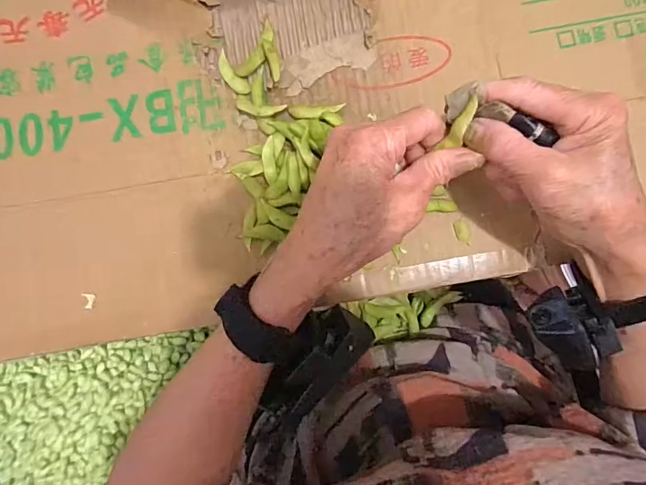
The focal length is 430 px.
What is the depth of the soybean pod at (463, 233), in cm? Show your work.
Opposite edges: (459, 218), (467, 245)
Real span ≈ 2.1 cm
Apparent span = √((467 - 459)² + (245 - 218)²) = 28 px
Depth = focal length × real span / apparent span = 430 × 2.1 / 28 = 32.2 cm
